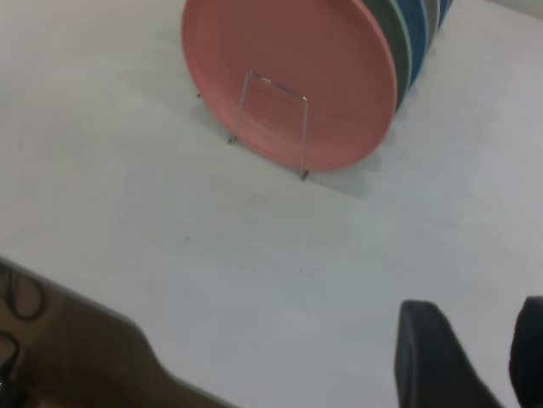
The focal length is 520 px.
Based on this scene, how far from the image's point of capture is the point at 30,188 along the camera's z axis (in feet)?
1.566

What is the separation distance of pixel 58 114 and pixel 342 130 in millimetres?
283

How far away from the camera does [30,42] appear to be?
0.573m

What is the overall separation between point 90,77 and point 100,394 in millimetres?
819

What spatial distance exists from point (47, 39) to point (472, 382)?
0.601 meters

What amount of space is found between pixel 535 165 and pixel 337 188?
0.214 meters

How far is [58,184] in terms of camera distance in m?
0.482

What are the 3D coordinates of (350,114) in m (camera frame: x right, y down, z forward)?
(0.068, -0.078, 0.455)

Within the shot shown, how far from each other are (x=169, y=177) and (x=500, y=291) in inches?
12.54

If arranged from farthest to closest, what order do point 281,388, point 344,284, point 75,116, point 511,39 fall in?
point 511,39
point 75,116
point 344,284
point 281,388

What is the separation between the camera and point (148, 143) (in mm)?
517

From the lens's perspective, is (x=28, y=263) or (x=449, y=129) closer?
(x=28, y=263)

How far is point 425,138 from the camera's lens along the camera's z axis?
21.83 inches

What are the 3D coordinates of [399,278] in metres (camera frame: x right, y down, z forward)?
(0.113, 0.066, 0.464)

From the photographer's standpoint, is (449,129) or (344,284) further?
(449,129)

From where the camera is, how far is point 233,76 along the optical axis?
0.495 meters

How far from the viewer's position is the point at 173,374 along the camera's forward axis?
1.317 ft

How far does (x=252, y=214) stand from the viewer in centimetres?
48.5

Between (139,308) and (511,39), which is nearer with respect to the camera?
(139,308)

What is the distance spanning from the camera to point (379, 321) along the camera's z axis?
44.0cm

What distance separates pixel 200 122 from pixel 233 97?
0.166ft

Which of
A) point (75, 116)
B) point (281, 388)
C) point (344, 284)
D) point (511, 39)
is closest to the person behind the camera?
point (281, 388)

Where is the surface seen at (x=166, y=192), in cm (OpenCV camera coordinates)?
(-9.8, -1.0, 48.9)
